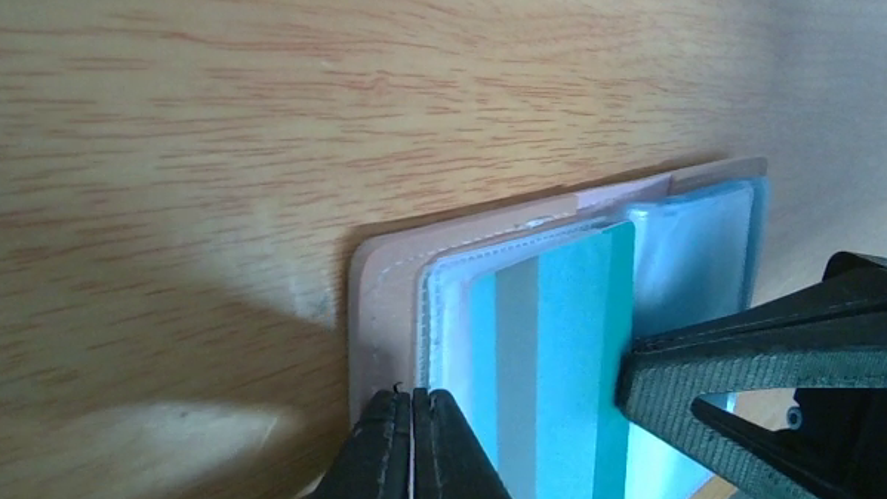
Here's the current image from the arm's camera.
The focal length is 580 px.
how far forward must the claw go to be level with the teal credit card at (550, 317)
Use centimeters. 2.7 cm
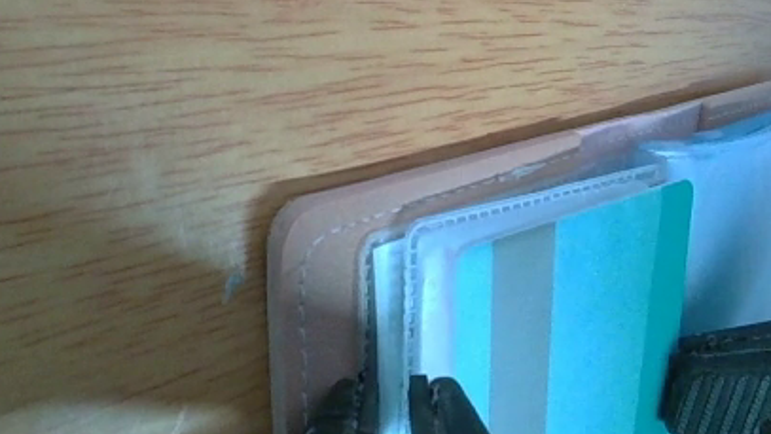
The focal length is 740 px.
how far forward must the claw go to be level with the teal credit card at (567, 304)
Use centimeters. 2.4 cm
